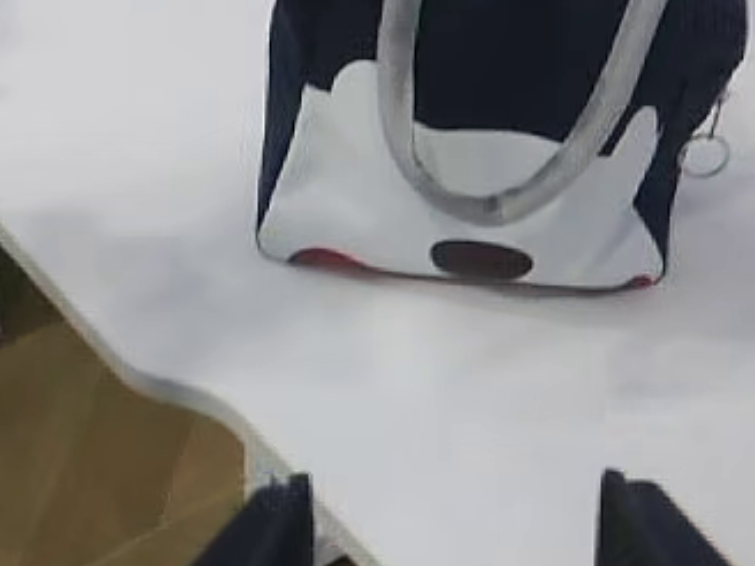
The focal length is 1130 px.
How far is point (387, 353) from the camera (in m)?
0.574
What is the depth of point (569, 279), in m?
0.606
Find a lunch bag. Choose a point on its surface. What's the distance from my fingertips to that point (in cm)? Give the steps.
Where the fingertips would meet: at (451, 556), depth ≈ 12.1 cm
Lunch bag: at (493, 42), depth ≈ 51.5 cm
Forward = object depth − fingertip depth = 51.5 − 12.1 = 39.4 cm
Right of the fingertips ≈ 1.5 cm
Down from the fingertips ≈ -15.2 cm
Total distance = √(forward² + right² + down²) = √(39.4² + 1.5² + (-15.2)²) = 42.3 cm
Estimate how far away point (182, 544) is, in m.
1.422
